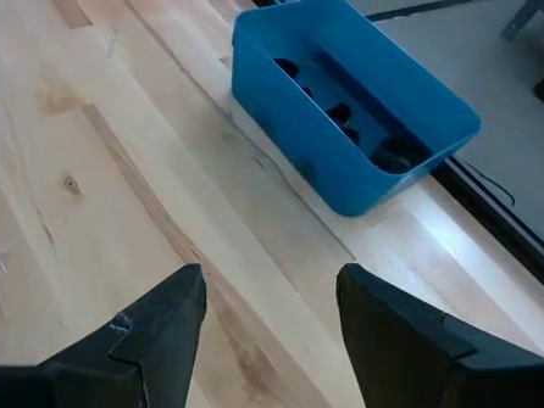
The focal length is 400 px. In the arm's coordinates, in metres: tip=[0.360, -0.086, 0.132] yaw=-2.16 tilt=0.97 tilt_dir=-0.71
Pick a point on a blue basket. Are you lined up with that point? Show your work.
Blue basket: pixel (351, 110)
Going straight down, the gripper lands at: (215, 386)
Error right in the image ≈ 0.109 m
Error up in the image ≈ 0.226 m
Image right, in the arm's axes = (cos(yaw), sin(yaw)) = (cos(-2.16), sin(-2.16)) = (-0.556, -0.831)
Image up, in the arm's axes = (-sin(yaw), cos(yaw)) = (0.831, -0.556)
Move = error right × image right + error up × image up = 0.109 × (-0.556, -0.831) + 0.226 × (0.831, -0.556) = (0.127, -0.216) m
New position = tip + move = (0.360, -0.086) + (0.127, -0.216) = (0.487, -0.302) m
Length of the move = √(0.127² + (-0.216)²) = 0.251 m
Lined up (within 0.02 m)? 0.251 ≥ 0.02, so no
